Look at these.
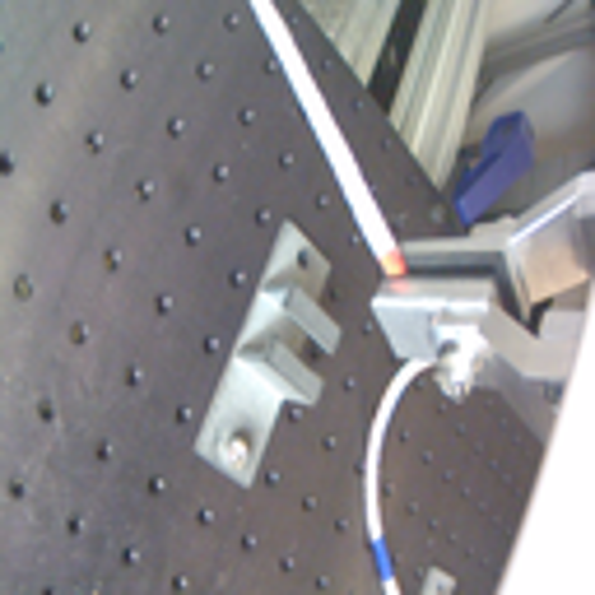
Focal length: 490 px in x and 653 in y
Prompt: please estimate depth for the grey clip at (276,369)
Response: Depth: 19.1 centimetres.

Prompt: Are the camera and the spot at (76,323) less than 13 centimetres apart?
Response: No.

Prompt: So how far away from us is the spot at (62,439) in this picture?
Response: Close to 16.9 centimetres.

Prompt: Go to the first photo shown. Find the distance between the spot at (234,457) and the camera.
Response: Around 20.3 centimetres.

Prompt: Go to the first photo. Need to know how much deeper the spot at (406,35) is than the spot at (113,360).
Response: That's about 42.5 centimetres.

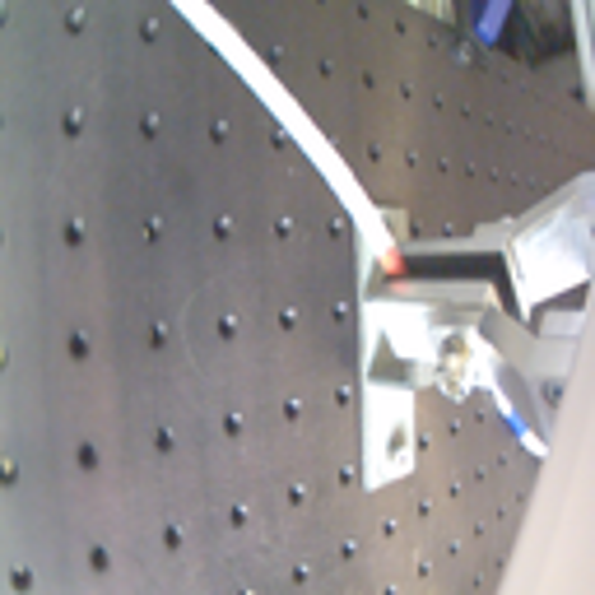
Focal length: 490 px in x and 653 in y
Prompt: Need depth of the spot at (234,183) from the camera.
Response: 16.5 centimetres from the camera.

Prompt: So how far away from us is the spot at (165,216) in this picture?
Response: The depth is 15.1 centimetres.

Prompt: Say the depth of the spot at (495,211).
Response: Somewhere near 26.4 centimetres.

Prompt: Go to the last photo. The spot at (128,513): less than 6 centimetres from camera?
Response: No.

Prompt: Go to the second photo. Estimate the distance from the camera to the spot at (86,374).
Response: That's 13.5 centimetres.

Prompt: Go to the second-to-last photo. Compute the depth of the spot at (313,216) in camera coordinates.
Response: Somewhere near 23.7 centimetres.

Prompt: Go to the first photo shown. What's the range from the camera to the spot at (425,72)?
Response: About 33.3 centimetres.

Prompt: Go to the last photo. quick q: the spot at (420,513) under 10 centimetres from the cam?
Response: No.

